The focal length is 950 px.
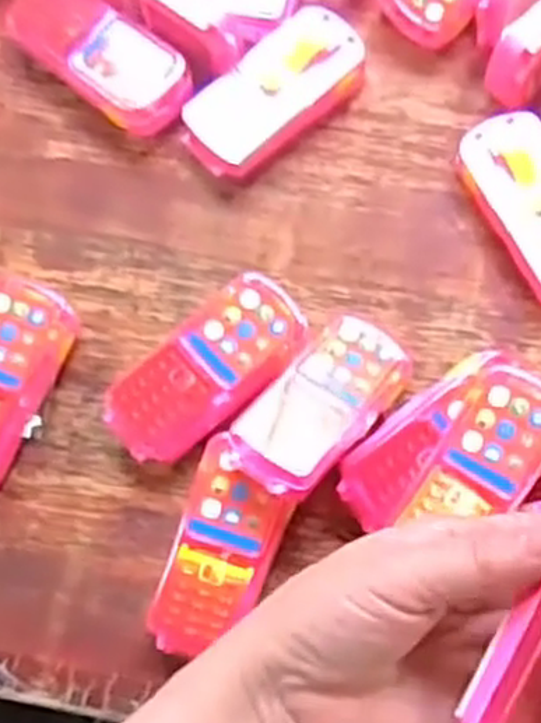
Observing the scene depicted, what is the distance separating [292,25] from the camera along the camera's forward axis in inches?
20.37

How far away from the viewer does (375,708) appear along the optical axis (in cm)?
30.6

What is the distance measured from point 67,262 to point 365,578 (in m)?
0.280

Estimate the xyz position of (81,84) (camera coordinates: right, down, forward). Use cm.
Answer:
(-9.4, -13.8, 51.7)

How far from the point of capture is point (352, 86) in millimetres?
519

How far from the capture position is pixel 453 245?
49.1 cm

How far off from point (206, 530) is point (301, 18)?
0.271 meters

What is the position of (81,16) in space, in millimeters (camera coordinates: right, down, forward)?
(-95, -175, 530)

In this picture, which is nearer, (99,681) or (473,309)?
(99,681)

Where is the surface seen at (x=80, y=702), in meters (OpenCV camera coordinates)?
(-0.088, 0.157, 0.433)

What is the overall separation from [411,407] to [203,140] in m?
0.175

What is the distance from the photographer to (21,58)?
553mm

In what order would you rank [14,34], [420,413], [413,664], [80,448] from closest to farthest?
[413,664] < [420,413] < [80,448] < [14,34]

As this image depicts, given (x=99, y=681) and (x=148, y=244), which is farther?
(x=148, y=244)

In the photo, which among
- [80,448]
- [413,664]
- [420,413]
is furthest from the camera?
[80,448]

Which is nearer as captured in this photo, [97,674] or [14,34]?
[97,674]

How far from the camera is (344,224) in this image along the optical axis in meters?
0.502

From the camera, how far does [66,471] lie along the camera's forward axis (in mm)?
473

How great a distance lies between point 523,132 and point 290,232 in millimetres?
128

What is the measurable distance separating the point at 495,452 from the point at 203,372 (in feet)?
0.463

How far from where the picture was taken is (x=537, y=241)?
46.7 centimetres

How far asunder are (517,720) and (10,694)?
0.253 m

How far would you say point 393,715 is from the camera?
0.305m
